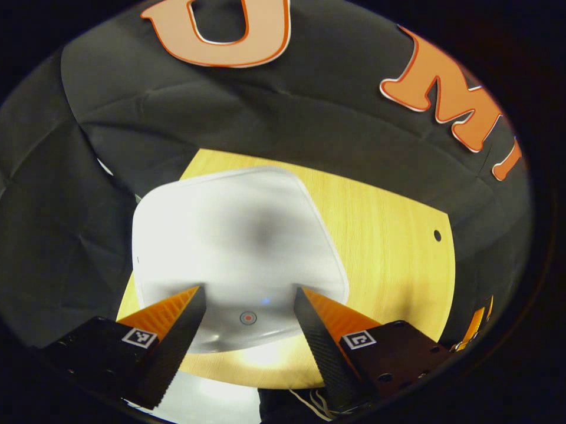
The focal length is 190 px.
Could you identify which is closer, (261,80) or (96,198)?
(261,80)

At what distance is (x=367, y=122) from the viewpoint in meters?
0.373

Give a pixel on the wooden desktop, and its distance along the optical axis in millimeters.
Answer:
(390,235), 589 millimeters

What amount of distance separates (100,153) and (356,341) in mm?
836

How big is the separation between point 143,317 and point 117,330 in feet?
0.095

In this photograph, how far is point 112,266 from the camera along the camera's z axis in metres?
0.474

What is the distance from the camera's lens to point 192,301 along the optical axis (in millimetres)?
122

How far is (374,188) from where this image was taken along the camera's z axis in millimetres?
681

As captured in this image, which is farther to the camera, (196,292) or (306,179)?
(306,179)

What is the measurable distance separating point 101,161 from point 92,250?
0.391 meters

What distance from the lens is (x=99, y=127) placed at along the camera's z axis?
1.068 ft

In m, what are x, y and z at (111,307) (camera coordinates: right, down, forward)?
(-0.629, 0.424, 0.400)

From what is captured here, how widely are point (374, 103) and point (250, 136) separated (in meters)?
0.351

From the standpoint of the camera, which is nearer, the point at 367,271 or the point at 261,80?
the point at 261,80

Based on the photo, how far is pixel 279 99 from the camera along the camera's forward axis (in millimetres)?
354

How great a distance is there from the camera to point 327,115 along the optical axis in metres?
0.382

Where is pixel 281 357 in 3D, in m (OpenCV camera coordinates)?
(0.021, 0.405, 0.337)

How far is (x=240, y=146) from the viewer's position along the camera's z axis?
21.79 inches
